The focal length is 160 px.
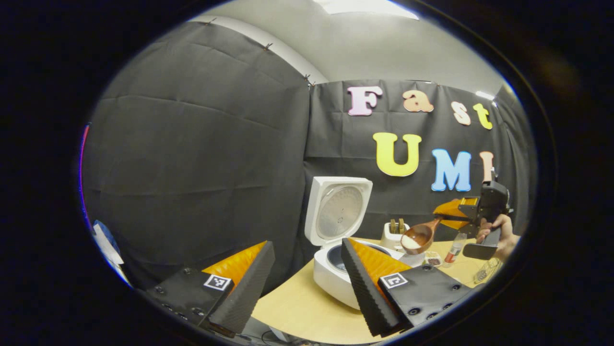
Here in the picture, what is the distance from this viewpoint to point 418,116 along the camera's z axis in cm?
84.9

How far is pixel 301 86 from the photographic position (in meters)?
1.23

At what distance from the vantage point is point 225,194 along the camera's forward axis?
68.7 cm

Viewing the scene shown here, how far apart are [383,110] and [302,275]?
51.98 inches

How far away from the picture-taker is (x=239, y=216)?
757 mm

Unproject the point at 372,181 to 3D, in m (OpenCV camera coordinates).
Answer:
(0.458, 0.047, 0.998)

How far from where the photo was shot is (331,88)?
1.27 m

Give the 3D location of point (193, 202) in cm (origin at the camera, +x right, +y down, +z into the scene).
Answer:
(-50.2, 13.5, 53.2)

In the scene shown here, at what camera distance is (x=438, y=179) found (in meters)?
0.76

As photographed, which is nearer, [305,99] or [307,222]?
[307,222]

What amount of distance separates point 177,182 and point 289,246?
0.95 meters

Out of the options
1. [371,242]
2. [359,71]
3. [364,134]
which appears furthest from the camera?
[359,71]

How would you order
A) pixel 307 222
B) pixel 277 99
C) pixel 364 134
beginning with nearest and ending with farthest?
pixel 307 222 → pixel 277 99 → pixel 364 134

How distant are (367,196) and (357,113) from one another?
88.5cm

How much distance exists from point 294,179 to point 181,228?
860 millimetres

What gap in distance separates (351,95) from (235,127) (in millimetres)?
1034

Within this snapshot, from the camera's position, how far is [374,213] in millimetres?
974

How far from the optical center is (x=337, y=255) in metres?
0.49

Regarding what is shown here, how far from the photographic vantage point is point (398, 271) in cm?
7.3

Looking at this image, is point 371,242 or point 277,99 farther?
point 277,99

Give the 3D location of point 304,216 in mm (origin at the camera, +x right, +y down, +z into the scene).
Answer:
(-23, 367, 1173)

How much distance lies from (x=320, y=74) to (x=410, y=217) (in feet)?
11.82

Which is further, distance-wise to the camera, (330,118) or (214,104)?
(330,118)
